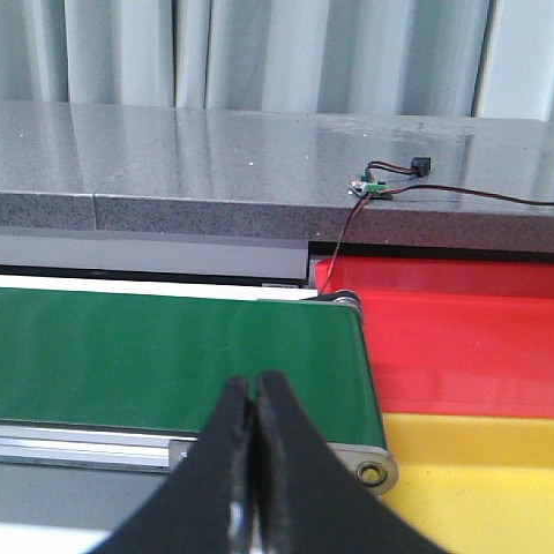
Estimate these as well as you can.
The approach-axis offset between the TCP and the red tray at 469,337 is 36.4 centimetres.
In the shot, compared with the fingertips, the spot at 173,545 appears lower.
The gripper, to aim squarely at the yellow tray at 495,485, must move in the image down.
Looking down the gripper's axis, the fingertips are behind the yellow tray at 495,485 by 18.6 centimetres.
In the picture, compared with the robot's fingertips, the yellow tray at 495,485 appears lower.
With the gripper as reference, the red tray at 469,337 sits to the right.
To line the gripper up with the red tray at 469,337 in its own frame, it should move 19.3 centimetres right and 17.3 centimetres down.
